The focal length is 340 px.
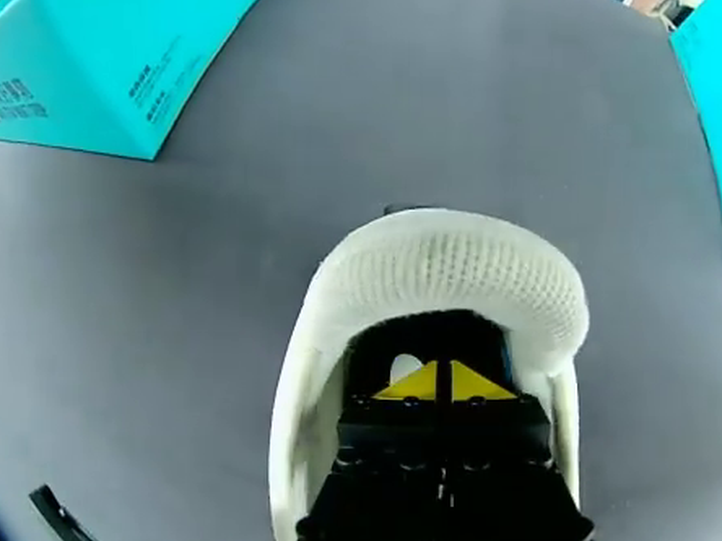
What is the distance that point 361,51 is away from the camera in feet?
0.615

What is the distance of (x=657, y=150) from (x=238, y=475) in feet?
1.122

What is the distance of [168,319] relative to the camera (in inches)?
6.25

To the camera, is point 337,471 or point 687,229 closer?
point 337,471

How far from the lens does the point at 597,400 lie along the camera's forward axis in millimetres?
142

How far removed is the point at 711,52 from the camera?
14.0 centimetres

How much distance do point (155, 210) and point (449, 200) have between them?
16.6 cm

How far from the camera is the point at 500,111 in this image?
176 mm

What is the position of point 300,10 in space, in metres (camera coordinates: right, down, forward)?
(-0.059, -0.187, 0.199)

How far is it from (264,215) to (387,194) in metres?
0.064

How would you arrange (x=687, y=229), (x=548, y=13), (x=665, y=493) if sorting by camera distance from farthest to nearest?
(x=548, y=13) → (x=687, y=229) → (x=665, y=493)

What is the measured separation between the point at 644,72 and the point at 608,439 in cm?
30.6

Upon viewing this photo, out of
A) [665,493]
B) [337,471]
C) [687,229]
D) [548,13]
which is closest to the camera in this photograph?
[337,471]

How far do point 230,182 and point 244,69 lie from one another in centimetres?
8.4

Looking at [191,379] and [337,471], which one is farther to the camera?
[191,379]

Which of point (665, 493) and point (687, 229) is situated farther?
point (687, 229)

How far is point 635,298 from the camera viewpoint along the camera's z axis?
0.151 meters

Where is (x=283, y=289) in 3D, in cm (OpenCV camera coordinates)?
(-3.7, 1.0, 16.0)

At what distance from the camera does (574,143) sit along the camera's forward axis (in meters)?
0.171

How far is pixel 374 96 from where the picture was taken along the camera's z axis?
0.179 m

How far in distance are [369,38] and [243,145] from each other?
11.0 centimetres

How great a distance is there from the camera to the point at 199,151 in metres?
0.176

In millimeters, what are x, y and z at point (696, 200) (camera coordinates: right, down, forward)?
(250, -48, 161)
